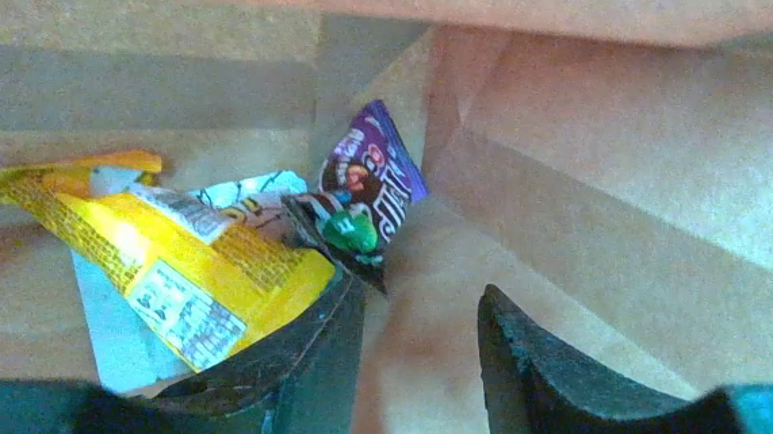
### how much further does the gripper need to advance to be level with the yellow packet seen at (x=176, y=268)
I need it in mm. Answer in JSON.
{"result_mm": 36}

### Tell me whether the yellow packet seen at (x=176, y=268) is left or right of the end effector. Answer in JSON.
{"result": "left"}

